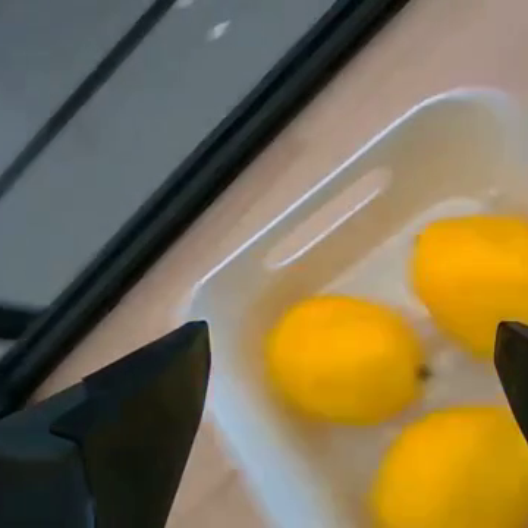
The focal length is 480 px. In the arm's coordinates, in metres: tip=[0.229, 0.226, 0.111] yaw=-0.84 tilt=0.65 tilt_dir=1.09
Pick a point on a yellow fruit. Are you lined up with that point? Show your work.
Yellow fruit: pixel (342, 346)
Going straight down, the gripper lands at: (389, 367)
Offset right in the picture ≈ -0.017 m
Offset up in the picture ≈ 0.007 m
Picture right, in the arm's axes = (cos(yaw), sin(yaw)) = (cos(-0.84), sin(-0.84)) = (0.667, -0.745)
Picture up, in the arm's axes = (-sin(yaw), cos(yaw)) = (0.745, 0.667)
Move = offset right × picture right + offset up × picture up = -0.017 × (0.667, -0.745) + 0.007 × (0.745, 0.667) = (-0.006, 0.017) m
Goal = tip + move = (0.229, 0.226) + (-0.006, 0.017) = (0.223, 0.243) m
Length of the move = √((-0.006)² + 0.017²) = 0.018 m
Lined up (within 0.02 m)? 0.018 < 0.02, so yes
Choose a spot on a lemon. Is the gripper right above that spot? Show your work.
Lemon: pixel (495, 273)
Going straight down, the gripper lands at: (389, 367)
Offset right in the picture ≈ 0.039 m
Offset up in the picture ≈ 0.031 m
Picture right, in the arm's axes = (cos(yaw), sin(yaw)) = (cos(-0.84), sin(-0.84)) = (0.667, -0.745)
Picture up, in the arm's axes = (-sin(yaw), cos(yaw)) = (0.745, 0.667)
Move = offset right × picture right + offset up × picture up = 0.039 × (0.667, -0.745) + 0.031 × (0.745, 0.667) = (0.049, -0.008) m
Goal = tip + move = (0.229, 0.226) + (0.049, -0.008) = (0.278, 0.218) m
Length of the move = √(0.049² + (-0.008)²) = 0.050 m
Lined up (within 0.02 m)? 0.050 ≥ 0.02, so no
